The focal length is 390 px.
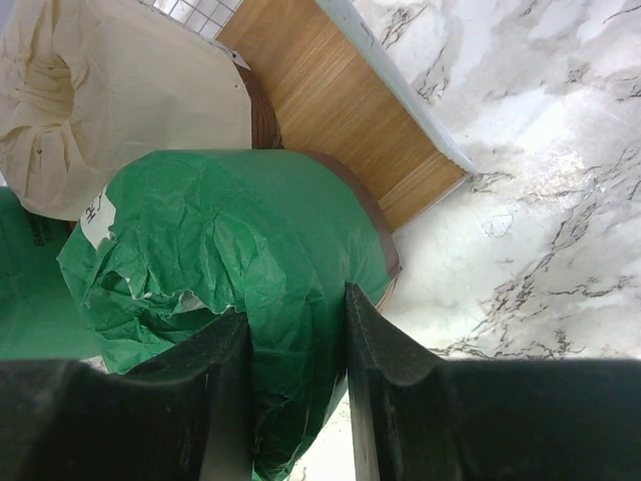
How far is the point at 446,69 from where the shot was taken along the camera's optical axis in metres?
0.217

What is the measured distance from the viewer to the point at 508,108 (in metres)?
0.204

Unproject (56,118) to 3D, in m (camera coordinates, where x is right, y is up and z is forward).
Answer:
(-0.133, 0.062, 0.194)

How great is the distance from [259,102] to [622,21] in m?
0.190

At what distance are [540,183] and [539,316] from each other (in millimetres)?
67

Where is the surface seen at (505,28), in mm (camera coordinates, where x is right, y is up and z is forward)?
(95, 112, 203)

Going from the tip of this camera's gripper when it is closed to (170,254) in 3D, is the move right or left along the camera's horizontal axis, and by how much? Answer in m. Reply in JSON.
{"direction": "left", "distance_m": 0.041}

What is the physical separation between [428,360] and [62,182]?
179 millimetres

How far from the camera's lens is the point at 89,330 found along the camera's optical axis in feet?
0.456

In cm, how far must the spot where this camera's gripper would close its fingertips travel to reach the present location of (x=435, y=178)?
10.4

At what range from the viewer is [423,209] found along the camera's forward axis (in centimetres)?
21.7

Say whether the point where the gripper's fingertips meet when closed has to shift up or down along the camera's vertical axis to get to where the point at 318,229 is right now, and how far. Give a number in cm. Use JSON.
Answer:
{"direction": "up", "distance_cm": 2.4}

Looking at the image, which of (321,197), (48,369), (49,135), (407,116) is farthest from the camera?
(407,116)

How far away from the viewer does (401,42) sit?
0.747 ft

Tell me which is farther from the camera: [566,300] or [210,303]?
[566,300]

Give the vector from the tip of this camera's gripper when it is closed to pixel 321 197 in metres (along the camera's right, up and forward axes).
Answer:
(0.005, 0.037, 0.001)

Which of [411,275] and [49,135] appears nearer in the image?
[49,135]

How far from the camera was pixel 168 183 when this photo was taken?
12.6cm

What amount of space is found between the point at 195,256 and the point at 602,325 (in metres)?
0.190

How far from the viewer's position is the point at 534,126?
198 millimetres

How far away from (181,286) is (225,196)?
3.0 centimetres

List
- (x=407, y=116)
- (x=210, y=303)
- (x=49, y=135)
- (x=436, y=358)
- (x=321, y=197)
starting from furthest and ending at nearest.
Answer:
(x=407, y=116), (x=49, y=135), (x=321, y=197), (x=210, y=303), (x=436, y=358)

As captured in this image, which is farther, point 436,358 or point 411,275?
point 411,275

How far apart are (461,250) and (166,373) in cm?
18.0

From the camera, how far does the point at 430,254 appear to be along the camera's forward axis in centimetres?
22.5

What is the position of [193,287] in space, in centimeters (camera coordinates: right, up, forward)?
(-3.9, -1.4, 11.9)

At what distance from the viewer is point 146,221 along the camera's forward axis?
125 mm
